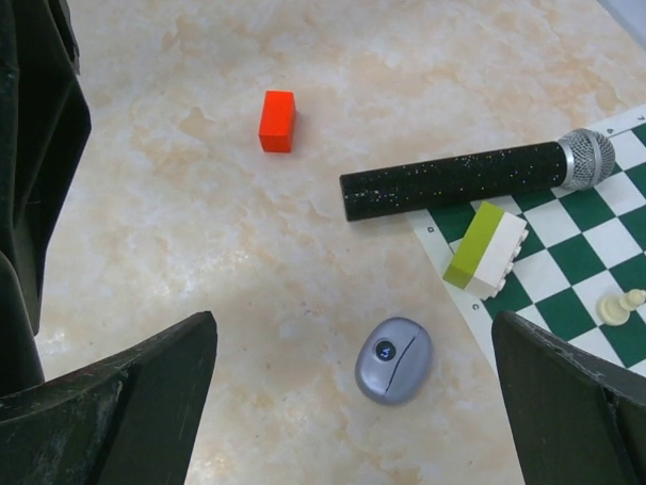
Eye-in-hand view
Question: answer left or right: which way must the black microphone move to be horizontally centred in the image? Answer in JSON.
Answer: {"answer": "left"}

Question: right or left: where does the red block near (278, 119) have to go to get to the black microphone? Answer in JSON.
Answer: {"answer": "right"}

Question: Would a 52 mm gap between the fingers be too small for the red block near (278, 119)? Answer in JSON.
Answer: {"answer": false}

